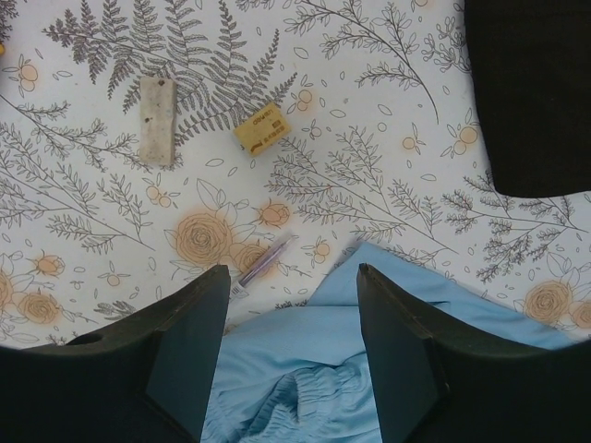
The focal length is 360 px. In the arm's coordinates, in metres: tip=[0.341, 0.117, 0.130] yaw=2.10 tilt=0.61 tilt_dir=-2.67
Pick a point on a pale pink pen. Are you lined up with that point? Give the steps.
Pale pink pen: at (278, 248)
Where the gripper would land, going straight down: (288, 209)
Offset right in the picture ≈ -0.008 m
Offset up in the picture ≈ -0.027 m
Picture right, in the arm's axes = (cos(yaw), sin(yaw)) = (cos(2.10), sin(2.10)) = (-0.505, 0.863)
Picture up, in the arm's axes = (-sin(yaw), cos(yaw)) = (-0.863, -0.505)
Move = offset right × picture right + offset up × picture up = -0.008 × (-0.505, 0.863) + (-0.027) × (-0.863, -0.505) = (0.027, 0.007) m
New position = tip + move = (0.341, 0.117) + (0.027, 0.007) = (0.368, 0.124) m
Length of the move = √(0.027² + 0.007²) = 0.028 m
Lined up (within 0.02 m)? 0.028 ≥ 0.02, so no
